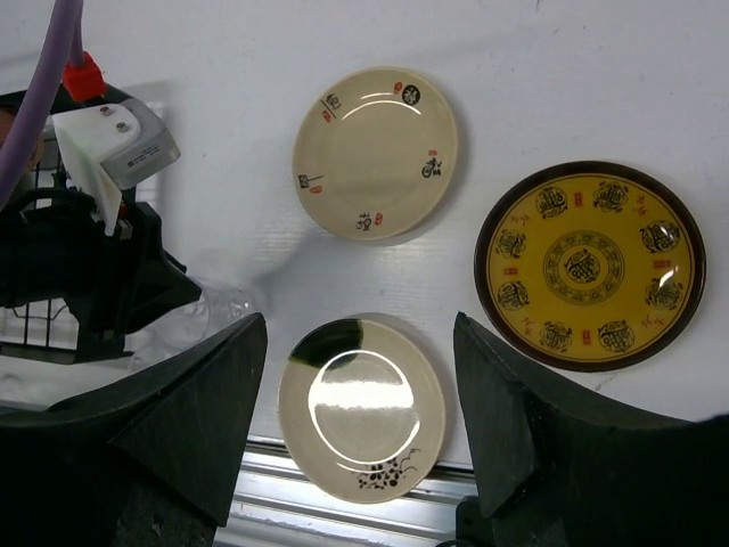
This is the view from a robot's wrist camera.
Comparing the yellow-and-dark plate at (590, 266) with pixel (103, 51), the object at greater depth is pixel (103, 51).
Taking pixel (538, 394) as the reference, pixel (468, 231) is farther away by 283mm.
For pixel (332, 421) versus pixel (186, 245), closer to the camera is pixel (332, 421).
